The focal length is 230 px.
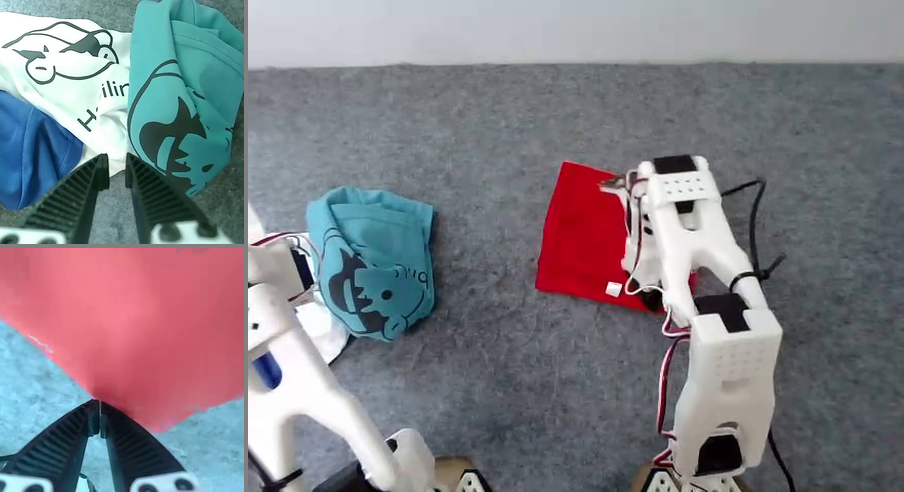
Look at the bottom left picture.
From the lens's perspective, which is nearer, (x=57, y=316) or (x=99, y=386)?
(x=57, y=316)

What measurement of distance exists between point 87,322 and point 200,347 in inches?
2.30

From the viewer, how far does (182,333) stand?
113mm

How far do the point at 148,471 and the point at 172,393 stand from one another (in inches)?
2.62

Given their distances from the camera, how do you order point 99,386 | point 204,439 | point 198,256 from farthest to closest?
point 204,439 > point 99,386 > point 198,256

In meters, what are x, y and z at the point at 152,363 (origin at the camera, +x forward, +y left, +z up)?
(0.122, -0.016, 0.003)

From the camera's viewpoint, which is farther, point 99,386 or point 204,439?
point 204,439

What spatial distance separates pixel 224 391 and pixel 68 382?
3.76 inches

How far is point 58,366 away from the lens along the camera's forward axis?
0.458 feet

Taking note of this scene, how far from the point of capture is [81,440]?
10.5cm

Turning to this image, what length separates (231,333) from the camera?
10.9 centimetres

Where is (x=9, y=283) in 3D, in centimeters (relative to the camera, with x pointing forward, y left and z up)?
(10.5, 5.2, 4.0)

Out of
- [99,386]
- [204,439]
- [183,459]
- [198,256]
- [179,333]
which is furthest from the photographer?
[183,459]

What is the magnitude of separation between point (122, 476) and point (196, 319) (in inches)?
2.93

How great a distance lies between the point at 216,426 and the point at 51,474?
0.394 ft

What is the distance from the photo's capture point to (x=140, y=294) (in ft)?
0.335

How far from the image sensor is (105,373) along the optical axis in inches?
5.12

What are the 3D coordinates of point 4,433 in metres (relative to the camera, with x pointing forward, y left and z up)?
(0.212, 0.109, -0.060)

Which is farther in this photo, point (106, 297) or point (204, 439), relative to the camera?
point (204, 439)

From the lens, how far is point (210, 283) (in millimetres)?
95

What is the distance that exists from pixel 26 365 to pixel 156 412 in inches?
3.50

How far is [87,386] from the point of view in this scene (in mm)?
143

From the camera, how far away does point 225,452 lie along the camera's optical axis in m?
0.181
